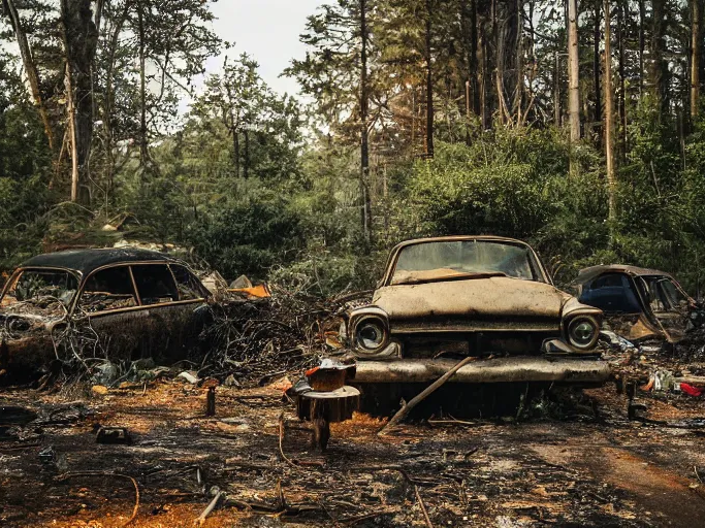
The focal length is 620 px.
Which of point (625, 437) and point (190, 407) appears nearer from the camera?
point (625, 437)

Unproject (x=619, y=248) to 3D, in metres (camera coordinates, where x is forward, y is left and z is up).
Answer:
(14.11, -6.13, 0.37)

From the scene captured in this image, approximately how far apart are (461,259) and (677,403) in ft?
8.22

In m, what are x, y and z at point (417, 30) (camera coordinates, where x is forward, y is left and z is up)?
(21.36, -2.25, 8.09)

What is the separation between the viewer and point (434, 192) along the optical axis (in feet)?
46.7

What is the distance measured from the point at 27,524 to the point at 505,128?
49.2 ft

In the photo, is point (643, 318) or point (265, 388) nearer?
point (265, 388)

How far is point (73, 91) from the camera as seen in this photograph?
17.6 m

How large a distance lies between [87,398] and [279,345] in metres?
2.55

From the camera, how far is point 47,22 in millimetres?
21456

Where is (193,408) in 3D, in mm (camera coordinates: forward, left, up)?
(5934, 1523, -1390)

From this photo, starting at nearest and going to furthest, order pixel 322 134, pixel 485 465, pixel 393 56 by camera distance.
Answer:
pixel 485 465 < pixel 393 56 < pixel 322 134

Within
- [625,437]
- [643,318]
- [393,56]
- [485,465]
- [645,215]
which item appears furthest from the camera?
[393,56]

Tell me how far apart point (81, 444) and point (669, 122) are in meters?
17.9

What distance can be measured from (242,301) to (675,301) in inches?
257

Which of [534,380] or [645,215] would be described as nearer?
[534,380]

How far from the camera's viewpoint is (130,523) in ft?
10.0

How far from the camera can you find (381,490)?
3557 millimetres

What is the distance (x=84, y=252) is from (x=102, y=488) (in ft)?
14.5

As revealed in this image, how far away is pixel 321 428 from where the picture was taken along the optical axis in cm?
435

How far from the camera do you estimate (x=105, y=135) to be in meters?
21.5

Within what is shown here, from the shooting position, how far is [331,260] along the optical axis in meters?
15.8

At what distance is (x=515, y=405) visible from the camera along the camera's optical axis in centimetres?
524
